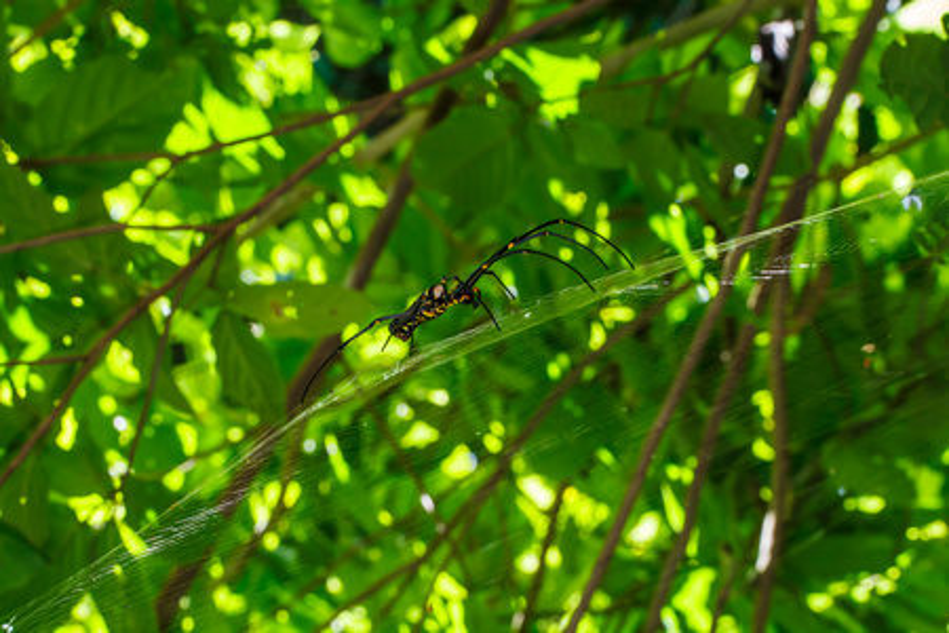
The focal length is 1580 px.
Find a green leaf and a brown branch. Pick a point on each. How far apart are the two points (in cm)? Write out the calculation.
Green leaf: pixel (110, 108), depth ≈ 82.1 cm
Brown branch: pixel (203, 150), depth ≈ 79.5 cm
Offset across the image ≈ 5.8 cm
Depth offset = 82.1 - 79.5 = 2.6 cm
Total distance = √(offset across the image² + depth offset²) = √(5.8² + 2.6²) = 6.4 cm
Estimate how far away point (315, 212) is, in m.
1.07
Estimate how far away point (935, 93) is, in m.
0.81
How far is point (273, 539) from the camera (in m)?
0.54
